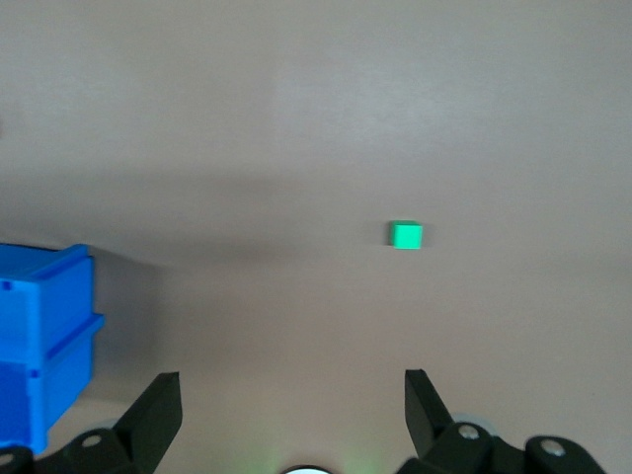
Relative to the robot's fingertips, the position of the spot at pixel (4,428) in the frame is lower.
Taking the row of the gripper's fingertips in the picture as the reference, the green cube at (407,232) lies above it.
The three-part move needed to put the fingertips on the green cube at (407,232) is 14.2 cm right, 2.3 cm up and 39.1 cm forward.
